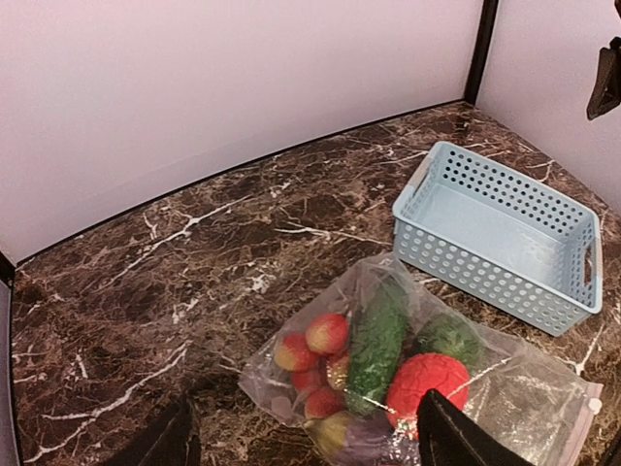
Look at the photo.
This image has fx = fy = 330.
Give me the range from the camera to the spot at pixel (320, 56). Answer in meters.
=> 0.548 m, roughly.
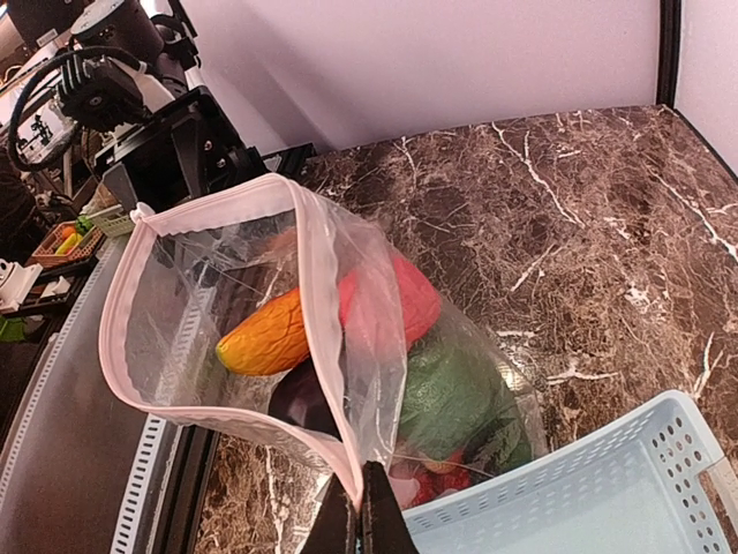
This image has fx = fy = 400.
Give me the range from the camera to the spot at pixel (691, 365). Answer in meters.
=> 0.277 m, roughly.
